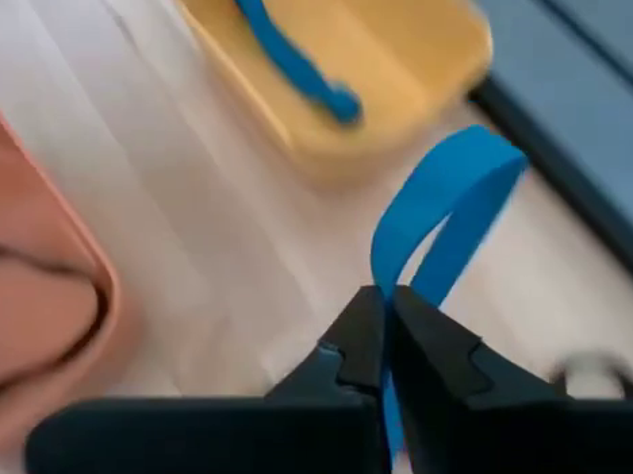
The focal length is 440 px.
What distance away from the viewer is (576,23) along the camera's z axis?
59.65 inches

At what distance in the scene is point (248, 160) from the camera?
31.3 cm

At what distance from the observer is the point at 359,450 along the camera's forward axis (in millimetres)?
35

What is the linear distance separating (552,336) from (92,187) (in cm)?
32.0

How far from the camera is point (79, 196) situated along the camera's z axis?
0.298 metres

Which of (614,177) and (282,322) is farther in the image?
(614,177)

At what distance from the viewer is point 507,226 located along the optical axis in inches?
12.00

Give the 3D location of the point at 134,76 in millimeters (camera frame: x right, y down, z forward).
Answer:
(-135, -120, 333)

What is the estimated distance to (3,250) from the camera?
279 mm

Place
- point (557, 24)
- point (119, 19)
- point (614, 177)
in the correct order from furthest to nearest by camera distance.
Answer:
point (557, 24) → point (614, 177) → point (119, 19)

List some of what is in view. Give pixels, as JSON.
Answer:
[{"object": "blue rubber band", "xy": [440, 209]}]

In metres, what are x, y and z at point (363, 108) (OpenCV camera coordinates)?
(0.035, -0.094, 0.322)

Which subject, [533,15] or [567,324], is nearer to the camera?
[567,324]

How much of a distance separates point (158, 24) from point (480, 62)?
9.86 inches

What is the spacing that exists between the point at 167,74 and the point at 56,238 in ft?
0.470

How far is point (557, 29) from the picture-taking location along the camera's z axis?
1498 millimetres

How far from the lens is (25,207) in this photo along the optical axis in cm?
28.9

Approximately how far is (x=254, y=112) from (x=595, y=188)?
0.812ft
